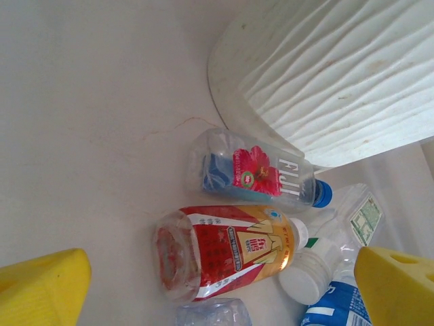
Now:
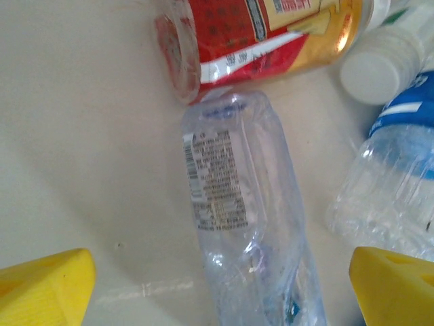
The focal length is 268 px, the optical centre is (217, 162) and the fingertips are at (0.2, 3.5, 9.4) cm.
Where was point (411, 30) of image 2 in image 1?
[321, 256]
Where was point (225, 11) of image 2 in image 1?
[219, 252]
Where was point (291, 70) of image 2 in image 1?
[252, 283]
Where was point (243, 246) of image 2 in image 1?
out of view
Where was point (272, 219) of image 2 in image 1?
out of view
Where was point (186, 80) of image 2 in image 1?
[184, 293]
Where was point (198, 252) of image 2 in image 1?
out of view
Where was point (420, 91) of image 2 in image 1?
[333, 299]
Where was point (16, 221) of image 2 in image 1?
out of view
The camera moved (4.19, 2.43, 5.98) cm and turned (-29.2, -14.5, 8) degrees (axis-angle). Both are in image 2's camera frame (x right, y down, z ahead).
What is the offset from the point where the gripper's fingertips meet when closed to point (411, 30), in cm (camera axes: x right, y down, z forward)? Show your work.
Same point in image 1: (321, 256)
Lens distortion: small
Corrected for the turn = (321, 256) rotated by (29.2, 14.5, -8) degrees = (409, 96)
Parallax in y = 96 - 30 = 66 px
Pixels from centre = 96 - 162 = -66 px
Depth = (focal length × move down - pixels from centre × move ahead) / parallax = (268 × 2.43 - (-66) × 5.98) / 66 = (651.24 - (-394.68)) / 66 = 1045.92 / 66 = 15.8 cm
Right of the camera ≈ 11.6 cm
Down from the camera ≈ -7.9 cm
Offset = (right, down, depth) - fingertips = (11.6, -7.9, 15.8) - (0.2, 3.5, 9.4) = (11.4, -11.4, 6.4) cm
Between the fingers? no
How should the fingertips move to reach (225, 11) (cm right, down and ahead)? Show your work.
Same point in image 1: (219, 252)
Lens distortion: small
Corrected for the turn = (219, 252) rotated by (29.2, 14.5, -8) degrees = (291, 106)
Parallax in y = 106 - 11 = 95 px
Pixels from centre = 106 - 162 = -56 px
Depth = (focal length × move down - pixels from centre × move ahead) / parallax = (268 × 2.43 - (-56) × 5.98) / 95 = (651.24 - (-334.88)) / 95 = 986.12 / 95 = 10.4 cm
Right of the camera = (x - centre x) × depth / focal length = (225 - 217) × 10.4 / 268 = 0.3 cm
Down from the camera = (y - centre y) × depth / focal length = (11 - 162) × 10.4 / 268 = -5.9 cm
Offset = (right, down, depth) - fingertips = (0.3, -5.9, 10.4) - (0.2, 3.5, 9.4) = (0.1, -9.4, 1.0) cm
Between the fingers? no
